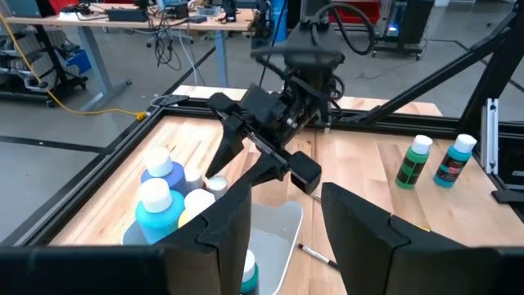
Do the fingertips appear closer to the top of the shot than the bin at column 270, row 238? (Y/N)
Y
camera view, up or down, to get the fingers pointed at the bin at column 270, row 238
down
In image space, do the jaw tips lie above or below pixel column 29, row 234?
above
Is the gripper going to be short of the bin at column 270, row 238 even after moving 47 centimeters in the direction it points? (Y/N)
N
